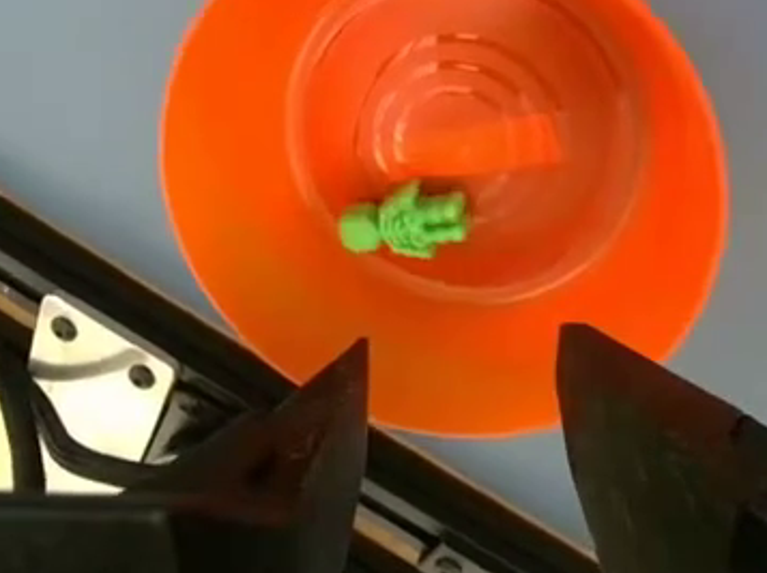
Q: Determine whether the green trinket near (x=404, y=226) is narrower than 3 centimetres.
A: Yes
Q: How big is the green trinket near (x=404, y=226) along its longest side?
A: The estimated length of the green trinket near (x=404, y=226) is 3.4 centimetres.
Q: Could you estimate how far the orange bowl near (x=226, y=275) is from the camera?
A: Relative to the camera, the orange bowl near (x=226, y=275) sits at a depth of 17.2 centimetres.
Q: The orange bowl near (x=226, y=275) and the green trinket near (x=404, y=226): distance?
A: distance from the orange bowl near (x=226, y=275) to the green trinket near (x=404, y=226) is roughly 4.7 centimetres
